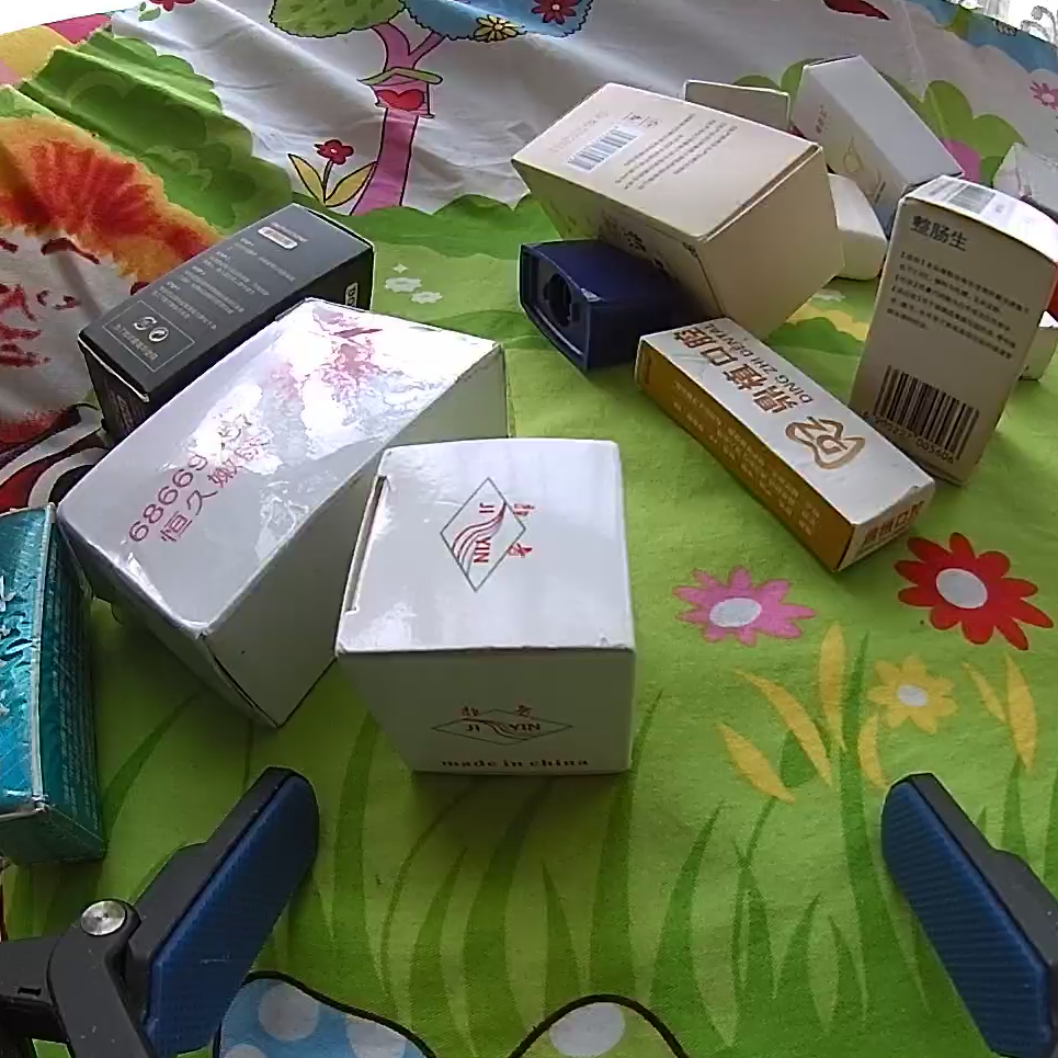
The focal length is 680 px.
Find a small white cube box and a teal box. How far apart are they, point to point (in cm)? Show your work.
Small white cube box: pixel (486, 635), depth: about 8.5 cm
Teal box: pixel (35, 788), depth: about 8.6 cm
Offset across the image: about 9.3 cm
Depth offset = 8.6 - 8.5 = 0.1 cm
Distance = sqrt(offset across the image^2 + depth offset^2) = sqrt(9.3^2 + 0.1^2) = 9.3 cm
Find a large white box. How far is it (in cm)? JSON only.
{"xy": [723, 200], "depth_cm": 15.7}
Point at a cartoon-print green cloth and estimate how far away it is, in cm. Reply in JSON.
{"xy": [656, 1007], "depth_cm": 9.0}
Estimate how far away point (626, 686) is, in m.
0.09
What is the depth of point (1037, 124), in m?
0.27
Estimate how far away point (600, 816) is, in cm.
11.2
